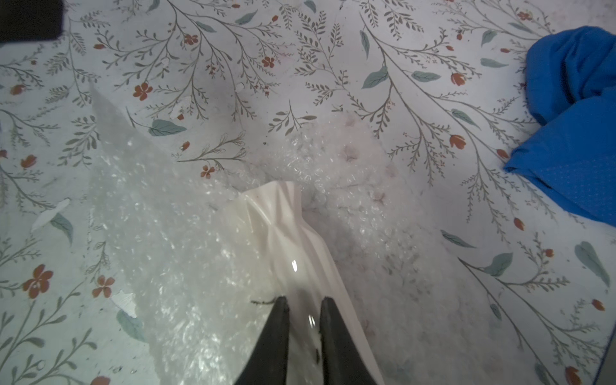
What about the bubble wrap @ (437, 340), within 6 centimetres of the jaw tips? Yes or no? no
